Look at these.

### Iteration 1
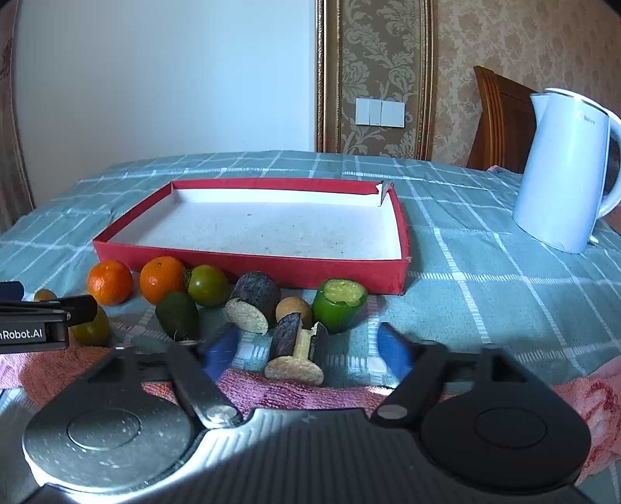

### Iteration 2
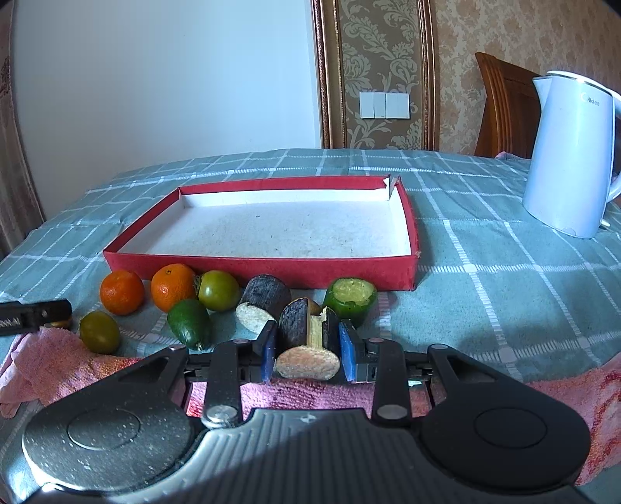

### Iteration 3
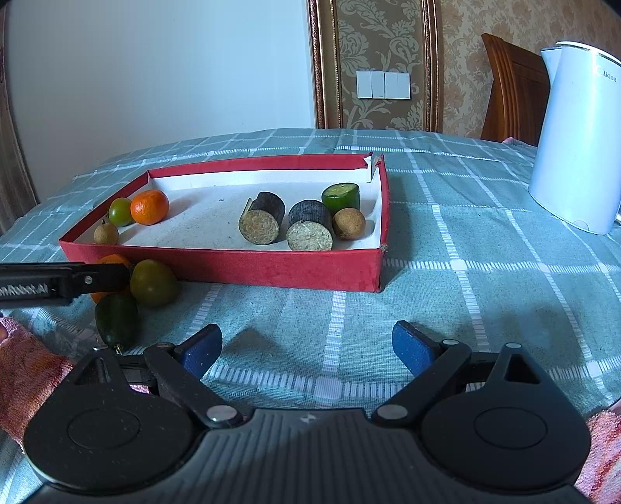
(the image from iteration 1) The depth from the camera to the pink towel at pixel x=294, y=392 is 0.142m.
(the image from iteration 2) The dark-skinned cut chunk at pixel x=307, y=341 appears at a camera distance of 0.123m.
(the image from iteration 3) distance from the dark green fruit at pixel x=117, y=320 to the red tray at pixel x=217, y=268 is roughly 0.078m
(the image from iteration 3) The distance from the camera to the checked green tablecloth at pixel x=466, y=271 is 0.196m.
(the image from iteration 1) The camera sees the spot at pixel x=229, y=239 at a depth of 0.312m.
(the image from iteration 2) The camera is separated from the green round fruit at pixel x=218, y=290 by 0.212m.
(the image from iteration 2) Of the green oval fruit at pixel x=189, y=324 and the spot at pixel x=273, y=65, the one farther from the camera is the spot at pixel x=273, y=65.
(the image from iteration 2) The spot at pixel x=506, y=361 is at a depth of 0.159m.
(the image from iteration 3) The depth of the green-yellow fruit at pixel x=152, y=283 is 0.174m.
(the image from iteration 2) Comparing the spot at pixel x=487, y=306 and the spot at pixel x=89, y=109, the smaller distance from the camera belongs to the spot at pixel x=487, y=306.
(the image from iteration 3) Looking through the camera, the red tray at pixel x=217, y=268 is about 0.191m away.
